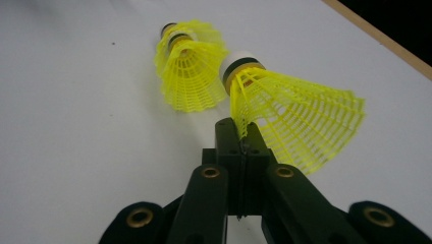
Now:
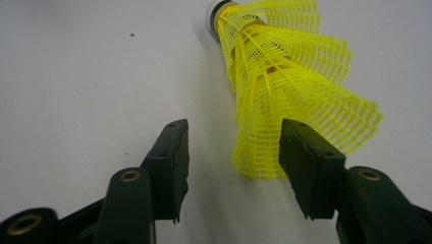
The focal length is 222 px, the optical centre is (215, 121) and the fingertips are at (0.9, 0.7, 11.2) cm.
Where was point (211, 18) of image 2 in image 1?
[161, 34]
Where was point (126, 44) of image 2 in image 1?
[109, 50]
